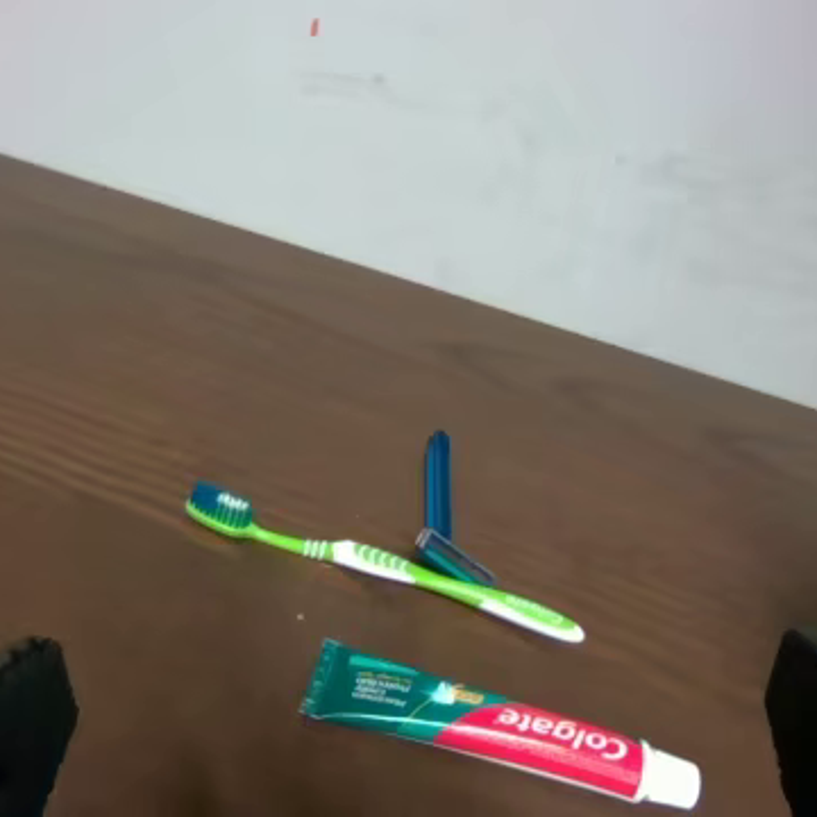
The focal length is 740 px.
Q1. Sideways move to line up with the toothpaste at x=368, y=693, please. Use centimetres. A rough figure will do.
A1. Roughly 1 centimetre to the left.

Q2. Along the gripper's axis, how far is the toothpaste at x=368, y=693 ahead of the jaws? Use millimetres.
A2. I'd say 125 millimetres.

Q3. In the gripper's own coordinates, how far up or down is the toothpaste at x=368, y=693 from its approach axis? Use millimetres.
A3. It's 138 millimetres down in the gripper's frame.

